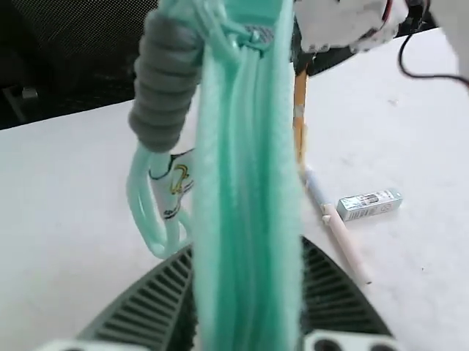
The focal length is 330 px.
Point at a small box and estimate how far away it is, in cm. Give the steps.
Position in the image: (368, 203)
Edges: (338, 211), (401, 196)
Span in the image = √((401 - 338)² + (211 - 196)²) = 65 px
Actual span ≈ 6.0 cm
Depth = focal length × actual span / span in the image = 330 × 6.0 / 65 = 30.5 cm
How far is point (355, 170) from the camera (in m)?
0.359
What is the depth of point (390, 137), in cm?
39.9
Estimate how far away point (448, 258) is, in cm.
27.7
